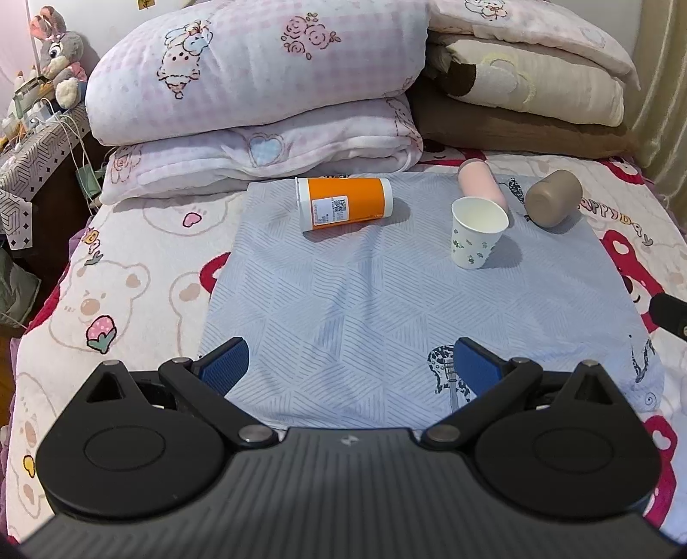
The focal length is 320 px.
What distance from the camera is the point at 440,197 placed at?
1.701 feet

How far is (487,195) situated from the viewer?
441mm

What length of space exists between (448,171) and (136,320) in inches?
23.69

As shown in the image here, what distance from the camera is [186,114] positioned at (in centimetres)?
44.1

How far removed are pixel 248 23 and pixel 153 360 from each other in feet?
1.699

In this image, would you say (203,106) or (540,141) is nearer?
(203,106)

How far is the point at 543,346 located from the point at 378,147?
0.399 metres

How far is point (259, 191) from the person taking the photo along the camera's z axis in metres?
0.554

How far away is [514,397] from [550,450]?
25 millimetres

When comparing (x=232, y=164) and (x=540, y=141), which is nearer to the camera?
(x=232, y=164)

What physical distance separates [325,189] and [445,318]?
0.767 feet

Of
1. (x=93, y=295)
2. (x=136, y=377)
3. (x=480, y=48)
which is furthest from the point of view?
(x=480, y=48)

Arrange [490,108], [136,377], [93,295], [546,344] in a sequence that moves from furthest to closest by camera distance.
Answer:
[490,108] → [93,295] → [546,344] → [136,377]

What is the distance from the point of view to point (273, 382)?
0.334m

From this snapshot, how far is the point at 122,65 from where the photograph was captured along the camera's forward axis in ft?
1.215

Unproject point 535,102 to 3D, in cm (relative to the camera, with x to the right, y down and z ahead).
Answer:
(39.9, -34.9, 53.1)

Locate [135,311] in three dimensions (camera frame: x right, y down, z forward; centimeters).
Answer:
(-33.2, 7.0, 41.8)

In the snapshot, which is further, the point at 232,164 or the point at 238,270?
the point at 232,164

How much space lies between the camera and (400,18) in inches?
14.73

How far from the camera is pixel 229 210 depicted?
564 millimetres

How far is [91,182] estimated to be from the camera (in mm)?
938

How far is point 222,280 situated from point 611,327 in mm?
578

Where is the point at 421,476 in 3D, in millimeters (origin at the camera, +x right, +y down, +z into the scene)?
(13, 38, 48)
